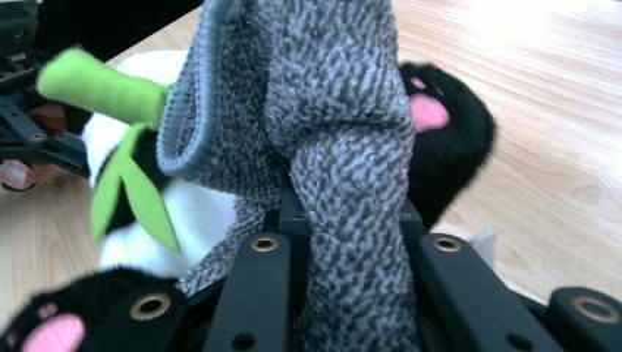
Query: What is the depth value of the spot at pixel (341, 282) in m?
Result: 0.068
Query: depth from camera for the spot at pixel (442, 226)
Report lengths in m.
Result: 0.186
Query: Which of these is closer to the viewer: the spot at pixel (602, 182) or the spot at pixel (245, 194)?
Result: spot at pixel (245, 194)
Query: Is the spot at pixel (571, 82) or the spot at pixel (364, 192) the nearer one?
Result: spot at pixel (364, 192)
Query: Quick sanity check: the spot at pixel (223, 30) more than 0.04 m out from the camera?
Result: yes
